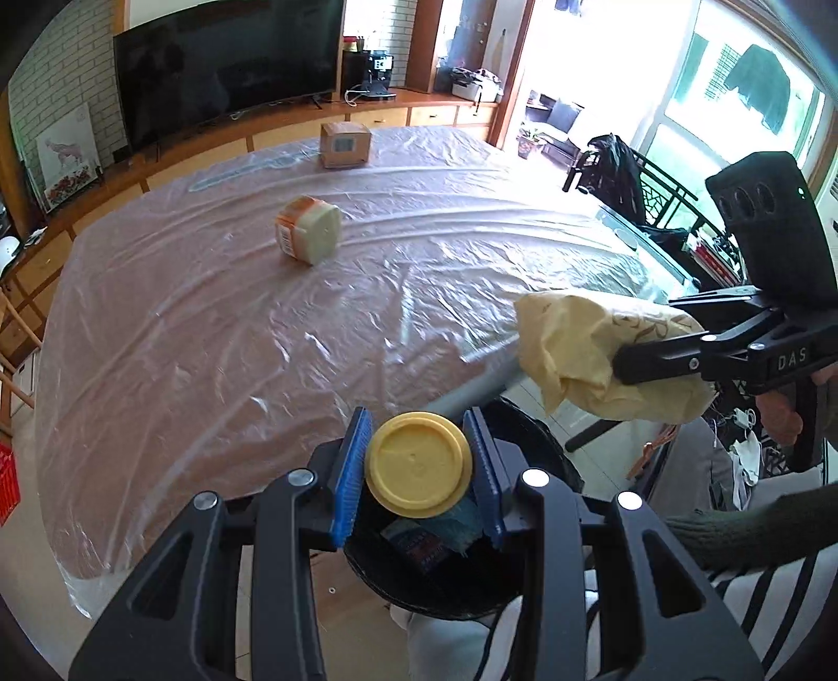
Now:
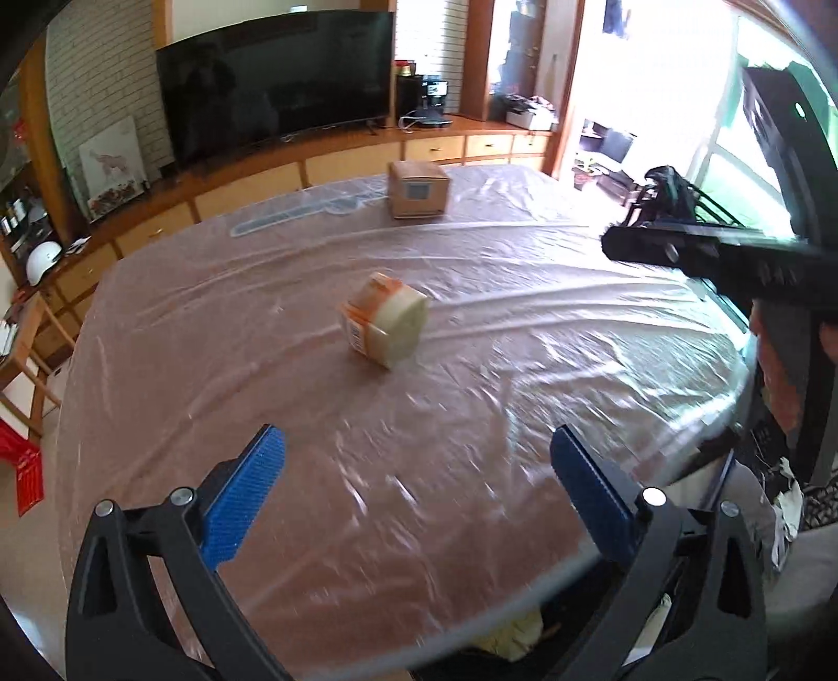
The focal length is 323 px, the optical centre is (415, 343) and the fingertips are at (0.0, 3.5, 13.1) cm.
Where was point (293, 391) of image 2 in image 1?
[238, 287]
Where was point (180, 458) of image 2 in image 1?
[147, 348]
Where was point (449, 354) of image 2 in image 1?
[359, 254]
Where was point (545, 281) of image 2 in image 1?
[448, 206]
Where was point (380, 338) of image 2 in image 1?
[303, 237]
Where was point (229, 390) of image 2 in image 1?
[189, 292]
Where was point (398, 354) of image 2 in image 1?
[319, 255]
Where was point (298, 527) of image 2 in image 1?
[236, 379]
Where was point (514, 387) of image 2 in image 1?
[411, 274]
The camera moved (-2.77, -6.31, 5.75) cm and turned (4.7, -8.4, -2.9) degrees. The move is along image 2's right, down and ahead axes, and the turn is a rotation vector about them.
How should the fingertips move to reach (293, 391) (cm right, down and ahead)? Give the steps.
Match in image 1: (238, 287)
Lens distortion: too large to triangulate
Depth ~ 19.4 cm
Right of the camera ~ -7.8 cm
Down from the camera ~ 3.0 cm
Offset = (right, down, depth) - fingertips = (-7.8, 3.0, 19.4) - (0.0, 3.5, 13.1) = (-7.8, -0.5, 6.3) cm
If I closed now, would that point be between the fingertips? no
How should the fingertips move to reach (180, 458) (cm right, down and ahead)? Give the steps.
Match in image 1: (147, 348)
Lens distortion: too large to triangulate
Depth ~ 15.5 cm
Right of the camera ~ -14.9 cm
Down from the camera ~ 7.3 cm
Offset = (right, down, depth) - fingertips = (-14.9, 7.3, 15.5) - (0.0, 3.5, 13.1) = (-14.9, 3.8, 2.4) cm
If I closed now, would that point be between the fingertips? no
